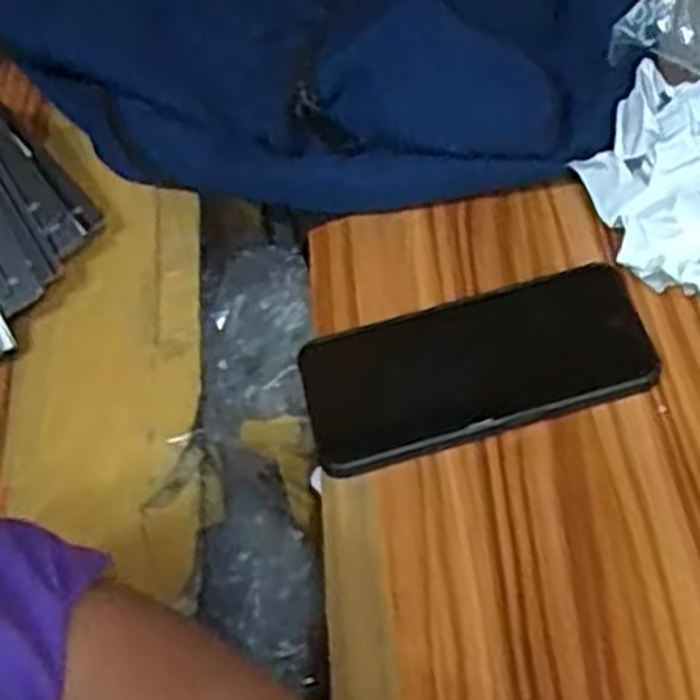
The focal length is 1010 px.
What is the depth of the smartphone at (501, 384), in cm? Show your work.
Edges: (307, 415), (640, 320)
Physical size parallel to the image plane ≈ 17.2 cm
Apparent size = √((640 - 307)² + (415 - 320)²) = 346 px
Depth = focal length × physical size / apparent size = 1010 × 17.2 / 346 = 50.2 cm
